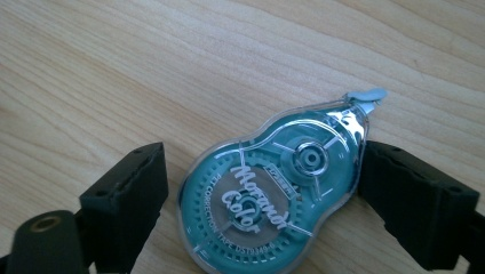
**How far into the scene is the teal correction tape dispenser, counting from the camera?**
8.4 cm

